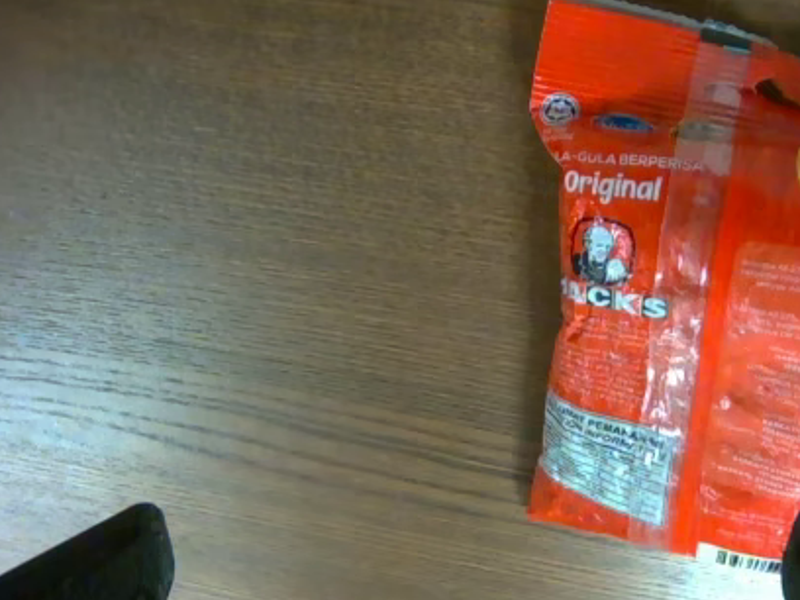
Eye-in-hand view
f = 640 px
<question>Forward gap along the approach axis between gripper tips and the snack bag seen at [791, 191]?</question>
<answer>7 centimeters.</answer>
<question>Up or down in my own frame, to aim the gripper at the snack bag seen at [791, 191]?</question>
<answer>Up.</answer>
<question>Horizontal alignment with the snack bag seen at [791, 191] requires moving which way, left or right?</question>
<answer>Right.</answer>
